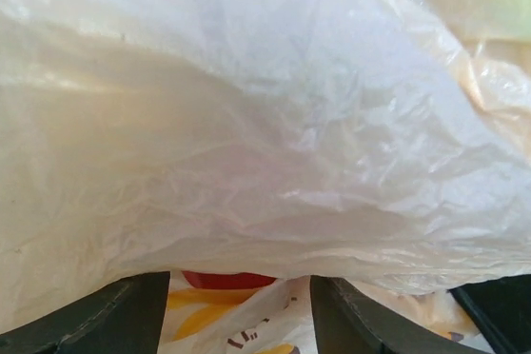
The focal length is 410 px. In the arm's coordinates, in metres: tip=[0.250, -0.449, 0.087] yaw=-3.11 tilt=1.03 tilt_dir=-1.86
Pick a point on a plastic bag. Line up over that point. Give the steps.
Plastic bag: pixel (383, 137)
Going straight down, the gripper lands at: (236, 269)
Offset right in the picture ≈ 0.020 m
Offset up in the picture ≈ 0.037 m
Picture right, in the arm's axes = (cos(yaw), sin(yaw)) = (cos(-3.11), sin(-3.11)) = (-1.000, -0.032)
Picture up, in the arm's axes = (-sin(yaw), cos(yaw)) = (0.032, -1.000)
Move = offset right × picture right + offset up × picture up = 0.020 × (-1.000, -0.032) + 0.037 × (0.032, -1.000) = (-0.019, -0.038) m
New position = tip + move = (0.250, -0.449) + (-0.019, -0.038) = (0.231, -0.487) m
Length of the move = √((-0.019)² + (-0.038)²) = 0.042 m
Lined up before the move (within 0.02 m)? 0.042 ≥ 0.02, so no
